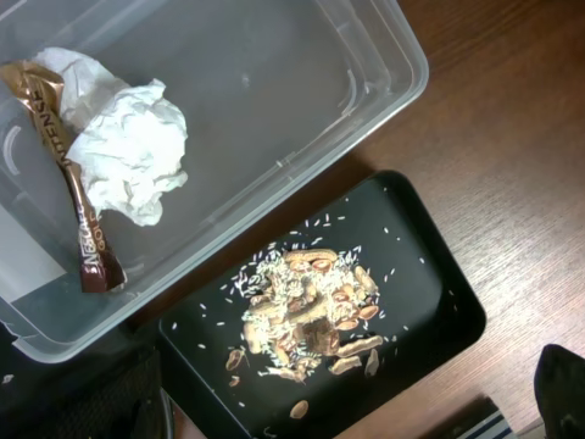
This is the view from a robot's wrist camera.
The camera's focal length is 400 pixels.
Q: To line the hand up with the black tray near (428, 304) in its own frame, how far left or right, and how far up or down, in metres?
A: Right 0.082 meters; down 0.172 meters
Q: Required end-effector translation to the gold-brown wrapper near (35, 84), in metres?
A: Left 0.214 meters; up 0.043 meters; forward 0.209 meters
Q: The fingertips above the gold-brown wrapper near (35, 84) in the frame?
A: No
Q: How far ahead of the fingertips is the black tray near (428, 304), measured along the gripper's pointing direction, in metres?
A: 0.254 meters
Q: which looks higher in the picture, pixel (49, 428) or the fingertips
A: The fingertips
